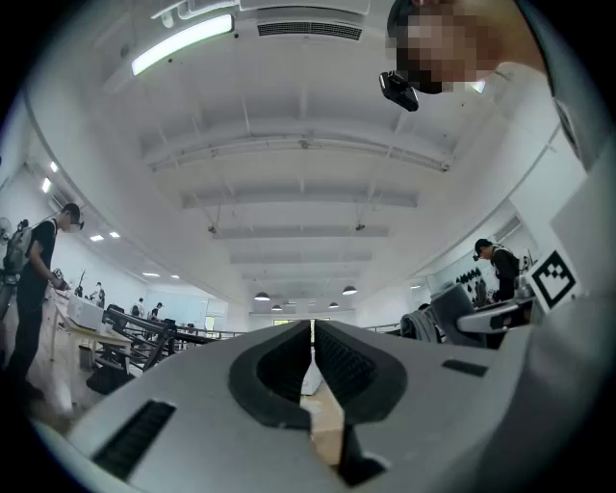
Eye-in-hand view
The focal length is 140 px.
How far off is the spot at (229, 230) from whoever took this picture? Give it in centimetres. Number only. Answer: 391
Find the distance between the spot at (299, 152) and the camera. Give it in centimetres. Number only. Answer: 216
How far back from the lens is the spot at (260, 227)? Give it in centimetres. Number only. Answer: 390
Does the spot at (426, 224) lie beyond 100 centimeters of the camera? Reply YES or NO. Answer: YES.
Who's farther from the camera here, the spot at (292, 135) or the spot at (276, 208)? Answer: spot at (276, 208)
